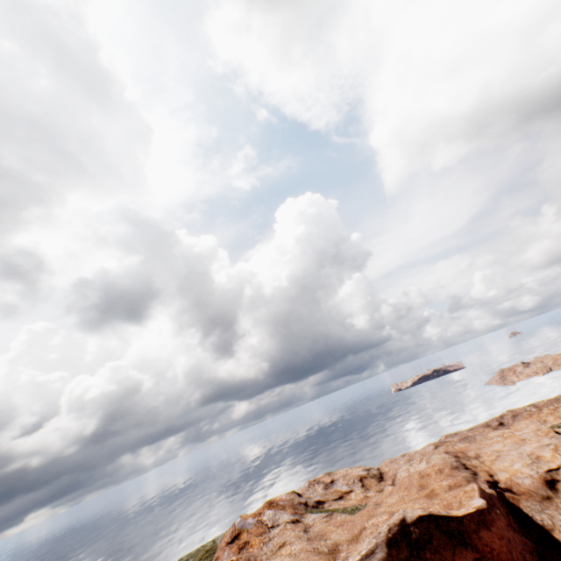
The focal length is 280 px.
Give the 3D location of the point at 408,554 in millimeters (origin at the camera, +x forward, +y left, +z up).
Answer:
(14117, -6463, -13786)

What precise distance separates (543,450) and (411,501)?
18.6 meters

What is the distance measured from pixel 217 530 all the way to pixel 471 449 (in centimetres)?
6776

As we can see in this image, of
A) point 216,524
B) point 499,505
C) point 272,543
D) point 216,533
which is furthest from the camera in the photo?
point 216,524

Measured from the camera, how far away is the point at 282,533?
2033 cm

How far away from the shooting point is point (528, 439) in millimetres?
35875

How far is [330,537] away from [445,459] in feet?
72.1

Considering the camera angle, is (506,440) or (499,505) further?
(506,440)

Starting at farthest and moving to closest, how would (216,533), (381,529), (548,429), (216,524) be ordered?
(216,524) → (216,533) → (548,429) → (381,529)

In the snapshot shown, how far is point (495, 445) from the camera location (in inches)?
1443

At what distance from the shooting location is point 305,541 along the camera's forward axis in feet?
62.1

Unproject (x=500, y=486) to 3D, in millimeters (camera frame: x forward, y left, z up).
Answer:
(26875, -21122, -19778)

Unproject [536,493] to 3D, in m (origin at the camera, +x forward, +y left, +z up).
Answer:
(26.03, -23.79, -19.81)

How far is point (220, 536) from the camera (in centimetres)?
2550

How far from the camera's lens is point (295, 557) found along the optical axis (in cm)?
1716

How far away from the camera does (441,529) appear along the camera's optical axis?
15.2 metres

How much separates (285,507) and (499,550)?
60.8 feet

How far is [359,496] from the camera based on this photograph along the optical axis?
107 feet

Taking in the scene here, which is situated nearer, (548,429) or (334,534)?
(334,534)

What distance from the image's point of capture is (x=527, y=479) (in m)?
27.7

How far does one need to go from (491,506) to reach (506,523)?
280 centimetres

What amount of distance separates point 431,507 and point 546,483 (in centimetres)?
1670

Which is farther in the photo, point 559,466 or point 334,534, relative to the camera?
point 559,466
